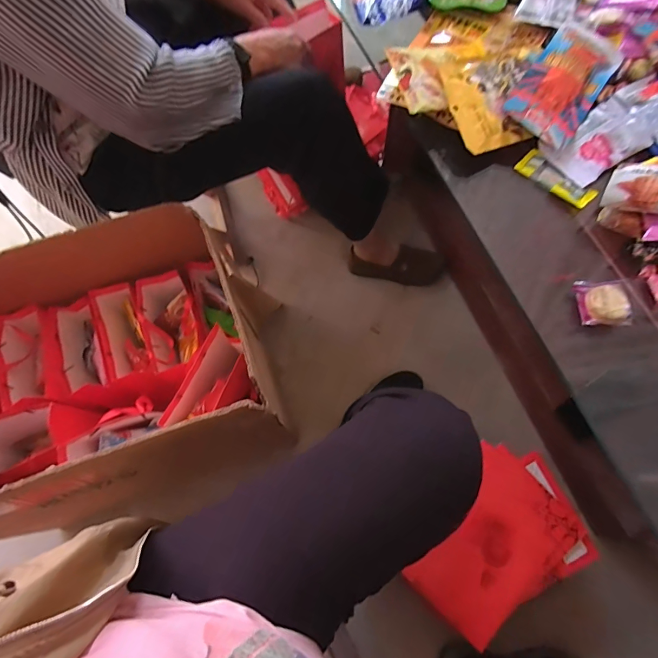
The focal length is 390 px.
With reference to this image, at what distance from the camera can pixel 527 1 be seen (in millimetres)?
576

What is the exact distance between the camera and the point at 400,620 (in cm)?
73.8

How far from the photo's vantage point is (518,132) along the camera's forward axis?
517mm

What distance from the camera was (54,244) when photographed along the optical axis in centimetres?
61.0

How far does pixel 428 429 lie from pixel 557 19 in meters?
0.624

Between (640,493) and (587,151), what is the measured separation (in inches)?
24.52

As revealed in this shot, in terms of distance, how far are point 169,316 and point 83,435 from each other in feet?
0.831

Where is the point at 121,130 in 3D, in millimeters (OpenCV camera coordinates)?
(-290, -278, 540)

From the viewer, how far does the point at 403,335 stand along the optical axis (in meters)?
0.935

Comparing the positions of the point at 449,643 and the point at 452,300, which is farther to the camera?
the point at 452,300

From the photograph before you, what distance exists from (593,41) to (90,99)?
69.4 centimetres

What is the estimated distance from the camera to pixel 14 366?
0.704 meters

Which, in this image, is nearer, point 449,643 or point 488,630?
point 488,630

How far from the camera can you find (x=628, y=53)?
544 mm

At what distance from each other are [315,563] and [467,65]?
0.656 meters

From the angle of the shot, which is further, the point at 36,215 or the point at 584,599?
the point at 36,215

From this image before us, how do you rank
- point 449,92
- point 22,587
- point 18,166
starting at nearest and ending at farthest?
1. point 22,587
2. point 449,92
3. point 18,166

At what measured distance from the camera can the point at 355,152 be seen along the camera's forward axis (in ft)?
2.450

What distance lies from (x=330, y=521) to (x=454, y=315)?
2.094 ft

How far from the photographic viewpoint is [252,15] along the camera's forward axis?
729mm

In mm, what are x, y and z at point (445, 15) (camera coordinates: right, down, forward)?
(180, -486, 599)

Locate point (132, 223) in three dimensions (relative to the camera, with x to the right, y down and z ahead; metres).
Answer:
(-0.323, -0.173, 0.633)

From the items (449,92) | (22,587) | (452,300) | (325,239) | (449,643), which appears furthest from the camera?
(325,239)
